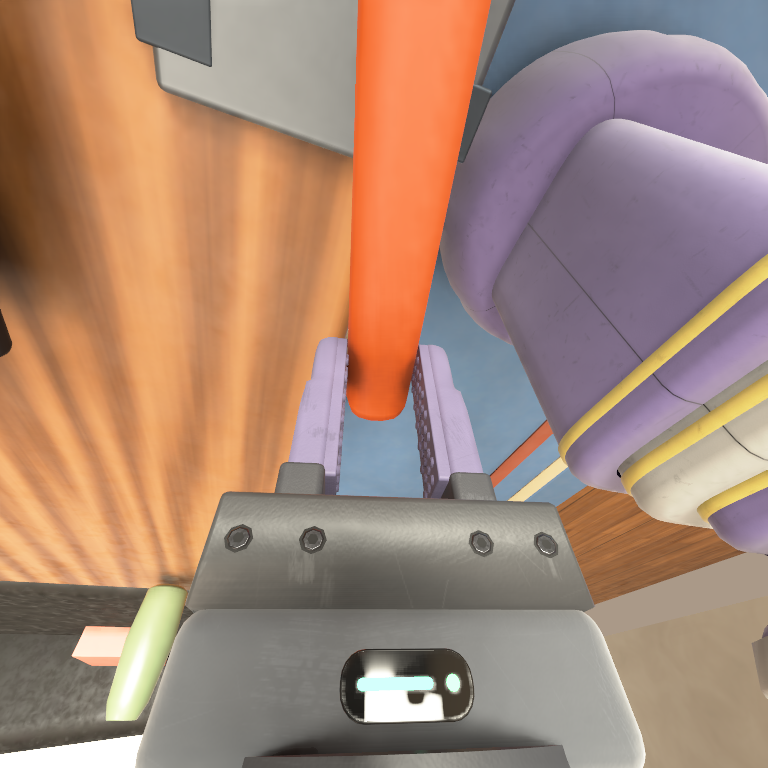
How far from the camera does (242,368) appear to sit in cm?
28.3

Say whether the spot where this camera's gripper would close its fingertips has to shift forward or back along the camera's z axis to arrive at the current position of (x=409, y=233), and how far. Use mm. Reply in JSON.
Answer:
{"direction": "back", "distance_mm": 45}

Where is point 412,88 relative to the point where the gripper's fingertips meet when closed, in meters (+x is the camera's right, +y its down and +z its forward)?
(0.007, -0.047, -0.064)

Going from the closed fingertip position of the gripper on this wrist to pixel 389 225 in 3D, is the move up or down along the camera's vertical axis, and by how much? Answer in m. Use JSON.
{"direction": "up", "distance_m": 0.029}

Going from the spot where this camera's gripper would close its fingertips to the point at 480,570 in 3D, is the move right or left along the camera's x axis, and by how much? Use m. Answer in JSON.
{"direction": "right", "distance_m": 0.018}

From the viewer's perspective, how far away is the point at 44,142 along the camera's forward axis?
0.172m

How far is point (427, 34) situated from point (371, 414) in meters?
0.104

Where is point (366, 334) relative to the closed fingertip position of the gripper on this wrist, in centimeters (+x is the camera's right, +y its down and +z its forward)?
(-0.4, -0.6, -2.2)

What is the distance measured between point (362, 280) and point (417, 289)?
0.052ft

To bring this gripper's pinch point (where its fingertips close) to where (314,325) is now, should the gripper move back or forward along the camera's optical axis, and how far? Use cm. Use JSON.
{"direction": "forward", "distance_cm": 12.4}

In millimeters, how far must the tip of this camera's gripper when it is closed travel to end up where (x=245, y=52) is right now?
143

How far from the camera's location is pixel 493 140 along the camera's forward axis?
436 mm

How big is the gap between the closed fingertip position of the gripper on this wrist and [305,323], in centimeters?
14.0

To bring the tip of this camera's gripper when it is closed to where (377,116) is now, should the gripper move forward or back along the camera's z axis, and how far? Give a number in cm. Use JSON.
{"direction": "back", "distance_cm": 6.0}

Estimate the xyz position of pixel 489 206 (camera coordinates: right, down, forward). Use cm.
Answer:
(13.7, -23.1, 44.8)

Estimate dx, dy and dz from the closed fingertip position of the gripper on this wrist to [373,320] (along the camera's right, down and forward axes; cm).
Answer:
(-0.2, -0.9, -2.6)

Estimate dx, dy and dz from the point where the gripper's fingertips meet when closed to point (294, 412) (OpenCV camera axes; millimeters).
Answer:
(-83, 37, 194)

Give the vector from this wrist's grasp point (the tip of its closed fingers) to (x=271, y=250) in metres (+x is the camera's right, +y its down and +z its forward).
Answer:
(-0.069, -0.073, 0.084)

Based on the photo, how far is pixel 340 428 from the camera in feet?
0.313

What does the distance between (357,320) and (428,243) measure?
1.24 inches
